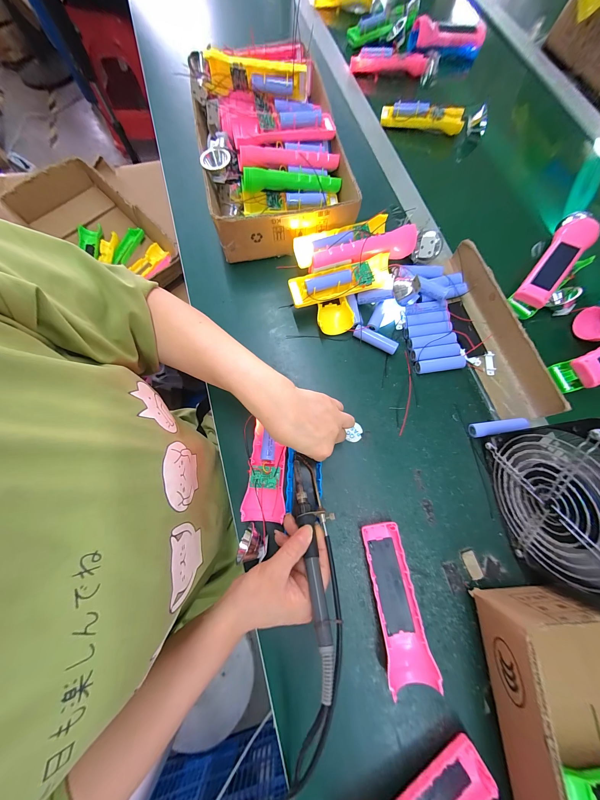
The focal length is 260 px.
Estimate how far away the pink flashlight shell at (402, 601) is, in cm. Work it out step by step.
Edges: (386, 522), (416, 684)
Actual size ≈ 18.4 cm
Size in pixels = √((416 − 386)² + (684 − 522)²) = 165 px
Depth = focal length × actual size / size in pixels = 260 × 18.4 / 165 = 29.0 cm
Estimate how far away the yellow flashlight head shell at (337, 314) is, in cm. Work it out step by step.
Edges: (337, 299), (337, 335)
Actual size ≈ 5.4 cm
Size in pixels = 335 − 299 = 36 px
Depth = focal length × actual size / size in pixels = 260 × 5.4 / 36 = 39.0 cm
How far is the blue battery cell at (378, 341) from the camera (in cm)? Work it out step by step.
Edges: (354, 329), (396, 350)
Actual size ≈ 6.8 cm
Size in pixels = √((396 − 354)² + (350 − 329)²) = 47 px
Depth = focal length × actual size / size in pixels = 260 × 6.8 / 47 = 37.6 cm
